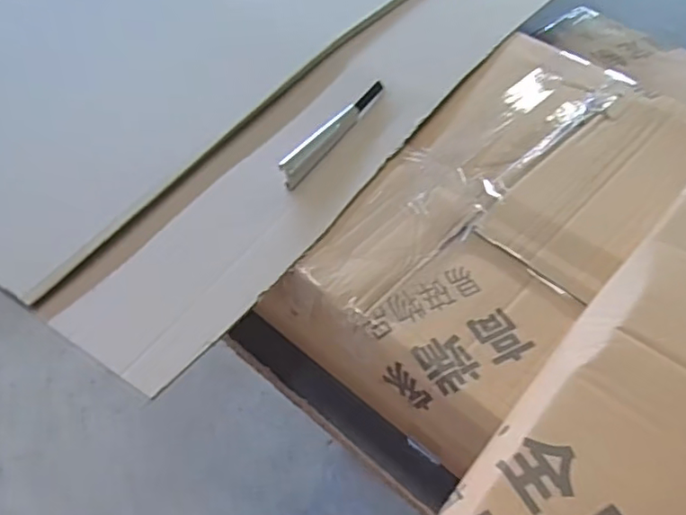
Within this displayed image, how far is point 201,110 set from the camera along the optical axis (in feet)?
3.691

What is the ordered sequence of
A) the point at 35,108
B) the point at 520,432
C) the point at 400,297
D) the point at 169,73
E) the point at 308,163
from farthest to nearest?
the point at 169,73 > the point at 35,108 > the point at 308,163 > the point at 400,297 > the point at 520,432

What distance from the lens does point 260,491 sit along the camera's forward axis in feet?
4.259

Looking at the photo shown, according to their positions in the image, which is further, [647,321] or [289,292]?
[289,292]

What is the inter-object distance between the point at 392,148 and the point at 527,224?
0.581 feet

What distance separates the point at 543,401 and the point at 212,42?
0.947 meters

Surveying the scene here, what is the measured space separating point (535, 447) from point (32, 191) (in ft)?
2.853

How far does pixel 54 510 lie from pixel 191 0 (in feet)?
3.553

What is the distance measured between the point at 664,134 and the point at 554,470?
0.508m

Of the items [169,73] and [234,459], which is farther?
[234,459]

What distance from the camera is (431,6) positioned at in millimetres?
886

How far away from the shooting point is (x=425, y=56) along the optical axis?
807 millimetres

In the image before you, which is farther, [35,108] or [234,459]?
[234,459]

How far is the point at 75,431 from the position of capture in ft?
4.527

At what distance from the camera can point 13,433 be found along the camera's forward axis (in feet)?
4.605

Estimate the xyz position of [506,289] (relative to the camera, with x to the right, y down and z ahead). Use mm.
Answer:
(157, 31, 566)

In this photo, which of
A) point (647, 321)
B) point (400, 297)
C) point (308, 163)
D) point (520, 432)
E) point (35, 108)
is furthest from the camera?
point (35, 108)

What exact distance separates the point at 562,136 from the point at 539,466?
470 millimetres

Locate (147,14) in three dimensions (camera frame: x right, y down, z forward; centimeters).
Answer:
(-35.0, -43.5, 107.1)

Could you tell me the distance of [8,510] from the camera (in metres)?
1.273

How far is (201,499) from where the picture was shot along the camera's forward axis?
1296 mm

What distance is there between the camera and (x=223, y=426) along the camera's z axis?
4.610ft

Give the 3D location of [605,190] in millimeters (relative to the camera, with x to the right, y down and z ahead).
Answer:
(294, -75, 658)
